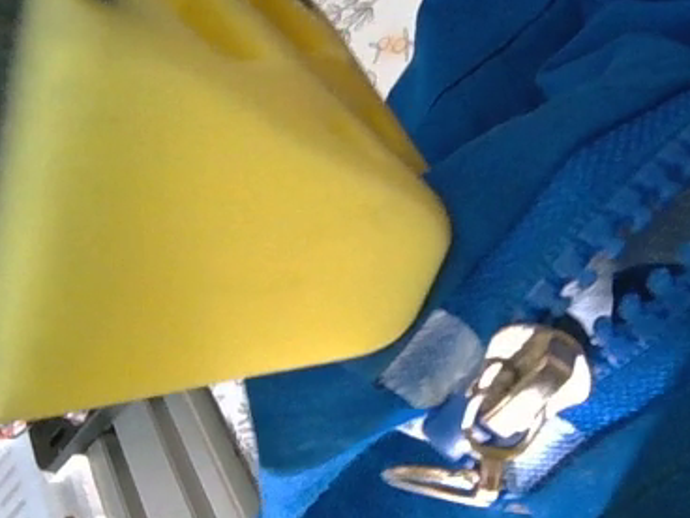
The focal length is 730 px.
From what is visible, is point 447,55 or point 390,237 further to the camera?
point 447,55

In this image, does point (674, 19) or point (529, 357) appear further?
point (674, 19)

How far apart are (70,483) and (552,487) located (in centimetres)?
30.7

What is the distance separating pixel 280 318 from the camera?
6.3cm

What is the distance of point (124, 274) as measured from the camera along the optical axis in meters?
0.06

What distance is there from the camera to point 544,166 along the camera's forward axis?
6.4 centimetres

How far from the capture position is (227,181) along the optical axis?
55 millimetres

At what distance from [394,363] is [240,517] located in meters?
0.21

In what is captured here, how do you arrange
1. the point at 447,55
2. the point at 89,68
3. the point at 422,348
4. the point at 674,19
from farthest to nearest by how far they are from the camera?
the point at 447,55 > the point at 674,19 > the point at 422,348 > the point at 89,68

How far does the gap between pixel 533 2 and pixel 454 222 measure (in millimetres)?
185

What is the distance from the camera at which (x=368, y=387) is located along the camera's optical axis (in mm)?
70

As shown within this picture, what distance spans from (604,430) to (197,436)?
248 mm

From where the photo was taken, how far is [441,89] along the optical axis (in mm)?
227

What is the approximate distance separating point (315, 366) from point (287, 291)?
1.4 centimetres

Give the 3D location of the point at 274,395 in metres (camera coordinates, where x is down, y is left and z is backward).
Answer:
(0.014, 0.007, -0.076)

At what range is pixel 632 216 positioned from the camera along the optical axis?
0.06m

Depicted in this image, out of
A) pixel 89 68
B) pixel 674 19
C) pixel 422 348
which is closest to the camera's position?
pixel 89 68

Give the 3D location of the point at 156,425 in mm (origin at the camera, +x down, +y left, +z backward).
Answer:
(69, 78, -308)

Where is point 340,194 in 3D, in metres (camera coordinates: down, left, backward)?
(-0.005, 0.000, -0.059)

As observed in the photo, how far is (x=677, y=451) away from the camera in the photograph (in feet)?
0.20

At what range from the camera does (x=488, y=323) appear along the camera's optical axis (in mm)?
64

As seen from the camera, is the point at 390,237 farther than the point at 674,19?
No

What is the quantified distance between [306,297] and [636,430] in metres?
0.03
